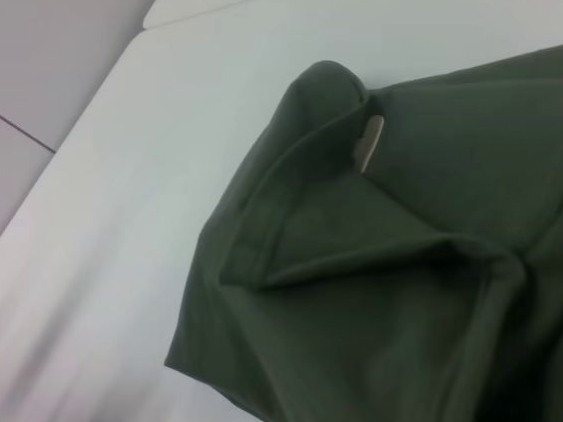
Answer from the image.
From the viewpoint of this photo, pixel (182, 239) is 48.5 centimeters away.
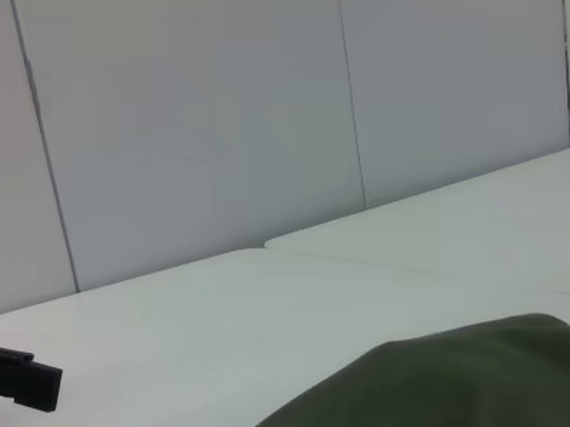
From the viewpoint of this photo, pixel (430, 312) is 63.2 centimeters away.
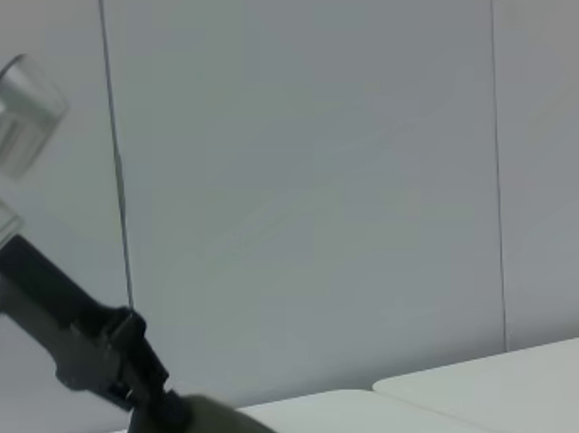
From the viewpoint of this photo, pixel (171, 333) is 84.4 centimeters away.
